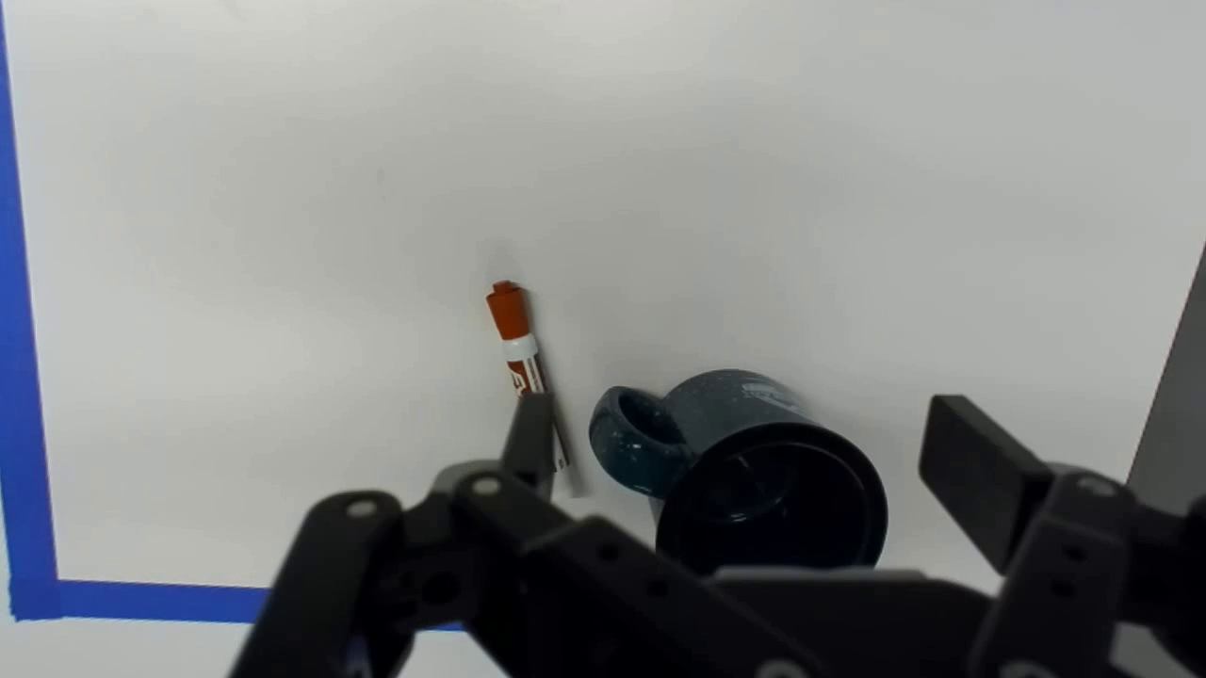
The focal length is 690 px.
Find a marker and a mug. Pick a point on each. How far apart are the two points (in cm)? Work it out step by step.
Marker: at (504, 299), depth ≈ 32.9 cm
Mug: at (764, 488), depth ≈ 34.0 cm
Offset across the image ≈ 15.6 cm
Depth offset = 34.0 - 32.9 = 1.1 cm
Total distance = sqrt(offset across the image^2 + depth offset^2) = sqrt(15.6^2 + 1.1^2) = 15.6 cm
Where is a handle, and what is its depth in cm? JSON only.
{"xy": [643, 453], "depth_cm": 29.7}
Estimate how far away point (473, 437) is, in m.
0.364
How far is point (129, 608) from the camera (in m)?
0.376
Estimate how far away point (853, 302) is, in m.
0.358
